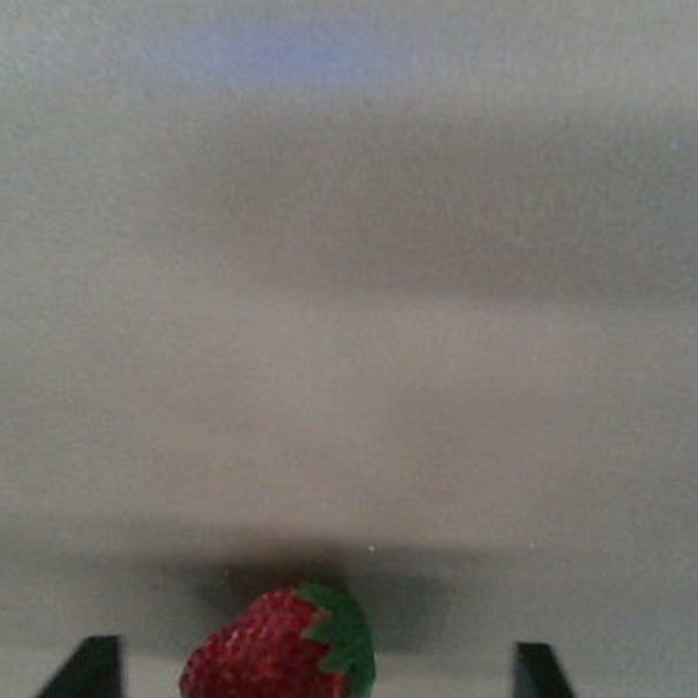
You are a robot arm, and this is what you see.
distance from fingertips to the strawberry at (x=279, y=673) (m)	0.019
